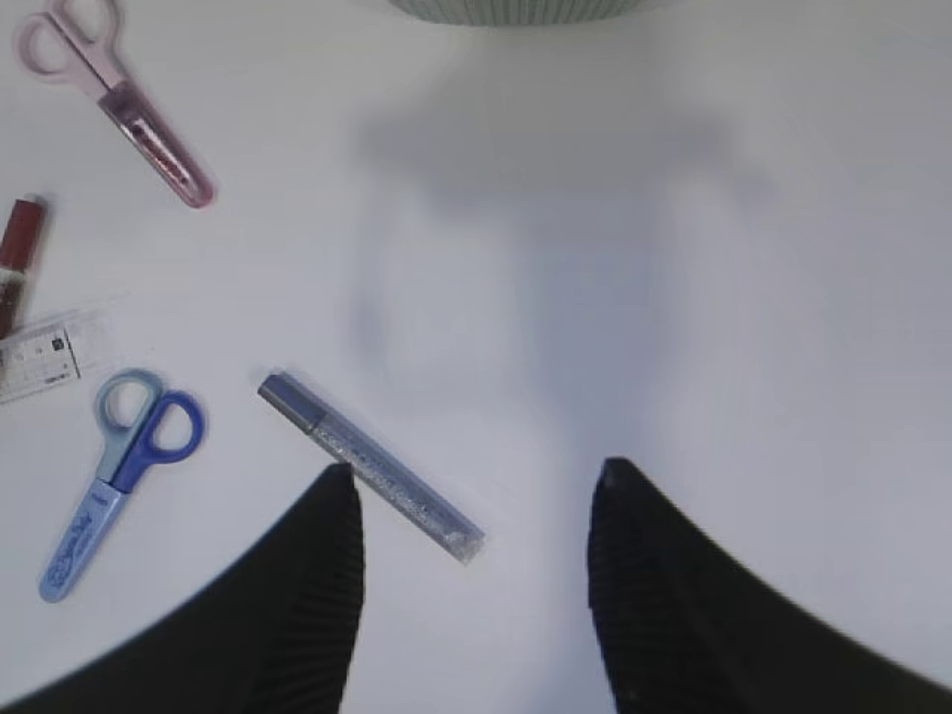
Which side would I find the blue scissors @ (130, 452) on relative to my fingers, left or right?
left
Distance and direction, both horizontal and vertical, from the gripper's aim to the pink scissors @ (91, 67)?
left: 17.8 cm, then up: 4.1 cm
Suppose you drive the end effector forward by 50 cm. Would you still come up short of the pink scissors @ (91, 67)? Answer yes or no.
no
What is the forward (approach-axis) distance from the jaw tips to the blue scissors @ (130, 452)?
roughly 20.6 cm
